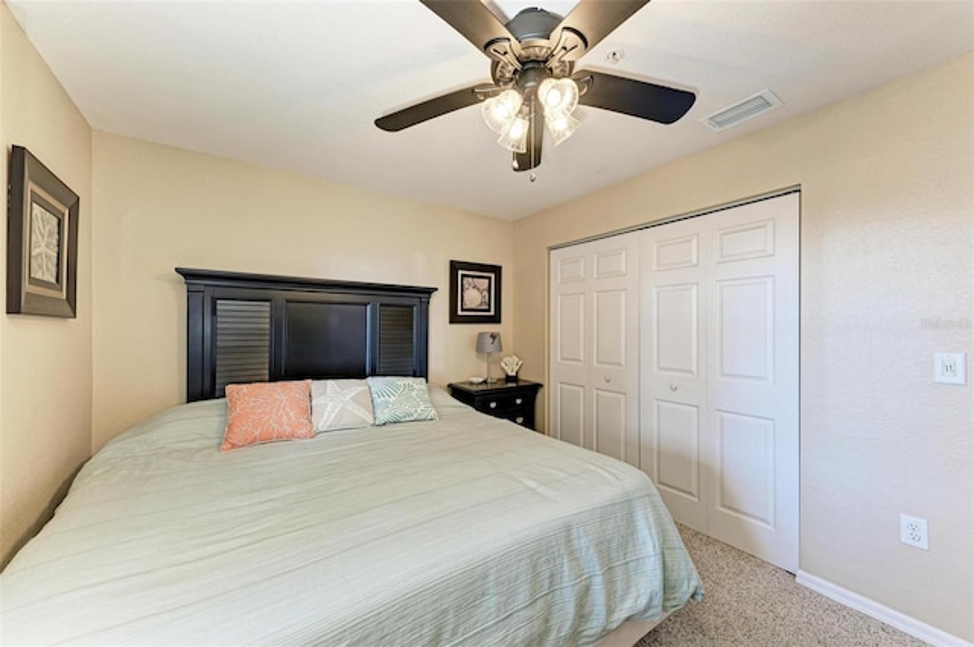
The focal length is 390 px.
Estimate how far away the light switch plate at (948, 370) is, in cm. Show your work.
Opposite edges: (933, 369), (965, 369)
Physical size ≈ 13.1 cm
Size in the image = 965 − 933 = 32 px
Depth = focal length × physical size / size in the image = 390 × 13.1 / 32 = 159.7 cm
